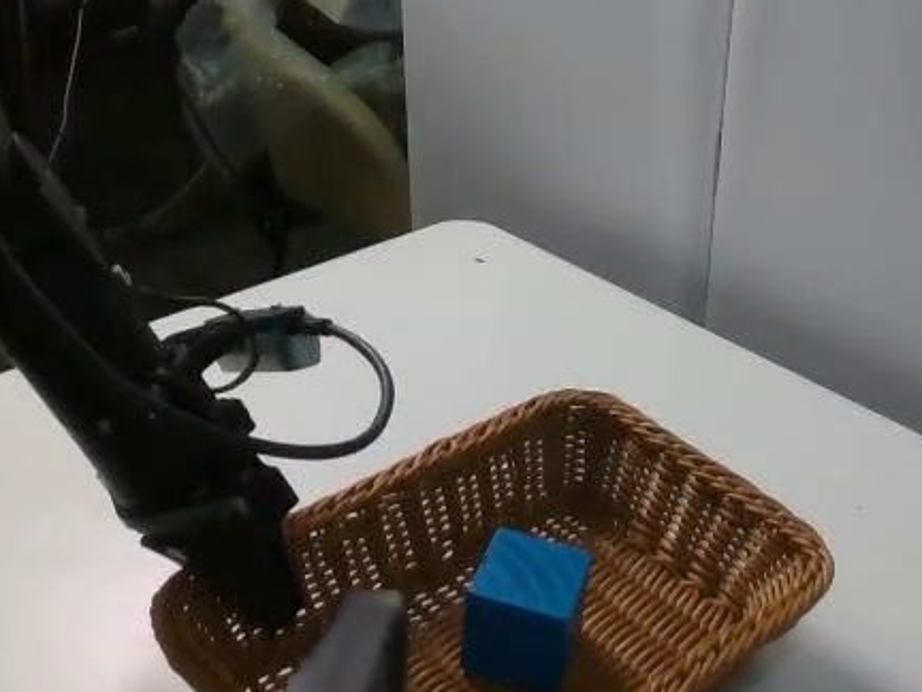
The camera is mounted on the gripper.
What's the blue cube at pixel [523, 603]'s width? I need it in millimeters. Around 53 mm across.
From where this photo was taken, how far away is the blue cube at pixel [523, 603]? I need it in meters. It's about 0.609 m away.
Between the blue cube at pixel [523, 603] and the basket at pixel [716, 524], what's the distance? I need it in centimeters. Close to 13.4 cm.
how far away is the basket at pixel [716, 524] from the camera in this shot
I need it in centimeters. It's roughly 68.7 cm from the lens.
